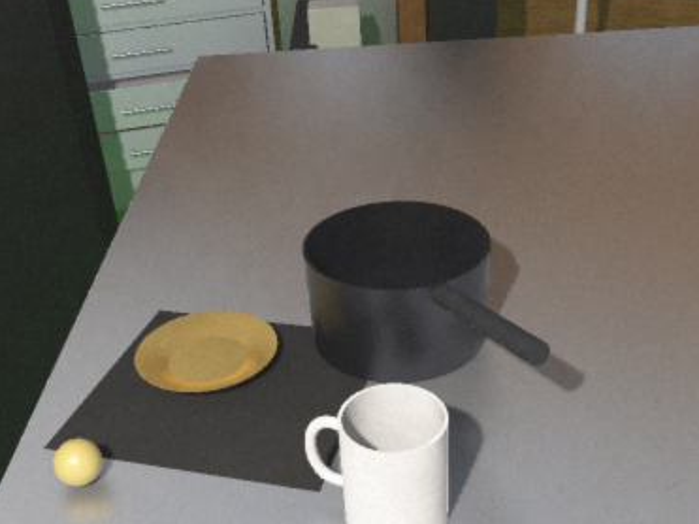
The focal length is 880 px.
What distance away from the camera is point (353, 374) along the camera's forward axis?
918 millimetres

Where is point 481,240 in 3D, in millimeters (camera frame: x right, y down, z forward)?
(144, -23, 959)

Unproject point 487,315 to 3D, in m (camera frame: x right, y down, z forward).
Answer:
(0.121, 0.048, 0.769)

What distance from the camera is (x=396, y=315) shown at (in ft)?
2.828

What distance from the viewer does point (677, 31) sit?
195.1cm

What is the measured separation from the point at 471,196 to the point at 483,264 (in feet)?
1.341

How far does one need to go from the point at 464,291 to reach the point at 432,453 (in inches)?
9.58

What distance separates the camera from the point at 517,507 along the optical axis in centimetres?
74.4

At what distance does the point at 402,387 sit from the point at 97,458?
11.44 inches

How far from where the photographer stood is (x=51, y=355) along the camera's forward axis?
1782 millimetres

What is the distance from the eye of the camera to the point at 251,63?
1929mm

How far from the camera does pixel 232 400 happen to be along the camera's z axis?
89.7 cm

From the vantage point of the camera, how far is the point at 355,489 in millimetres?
692

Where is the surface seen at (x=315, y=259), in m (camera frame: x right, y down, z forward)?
(-0.038, -0.003, 0.982)

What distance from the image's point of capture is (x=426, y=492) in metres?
0.684

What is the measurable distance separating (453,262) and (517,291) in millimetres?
92
